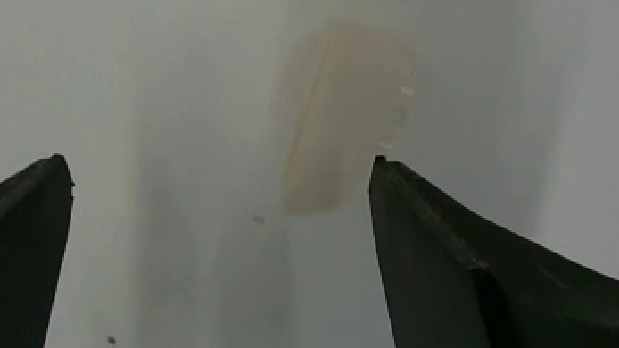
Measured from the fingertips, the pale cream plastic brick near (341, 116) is 67 mm away.
